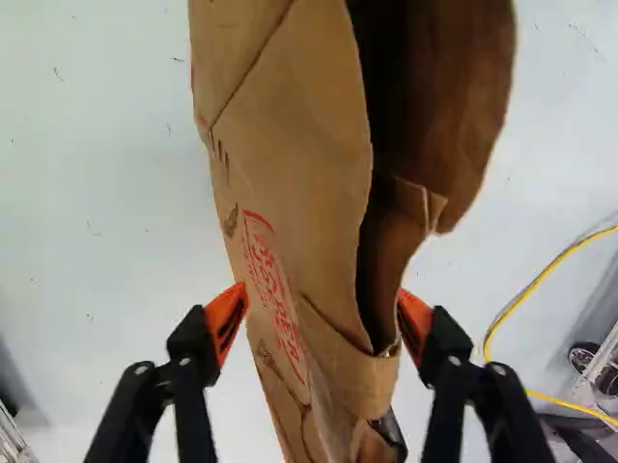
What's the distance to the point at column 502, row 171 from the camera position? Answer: 0.399 m, roughly.
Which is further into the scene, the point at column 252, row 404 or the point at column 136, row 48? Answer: the point at column 252, row 404
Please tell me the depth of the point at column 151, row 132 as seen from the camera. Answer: Looks like 0.293 m.
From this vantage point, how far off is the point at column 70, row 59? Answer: The camera is 0.254 m from the point at column 70, row 59.
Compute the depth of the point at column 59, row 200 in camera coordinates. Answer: Depth: 0.297 m.
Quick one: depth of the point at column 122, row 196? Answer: I'd estimate 0.309 m.
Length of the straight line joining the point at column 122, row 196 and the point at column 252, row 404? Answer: Just about 0.440 m.
